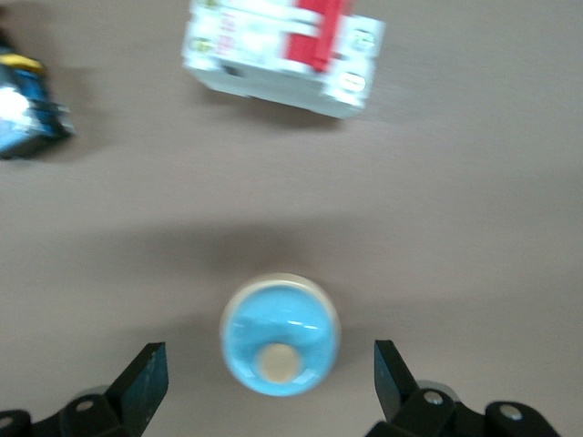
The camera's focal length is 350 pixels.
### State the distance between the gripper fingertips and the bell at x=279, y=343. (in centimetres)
0.5

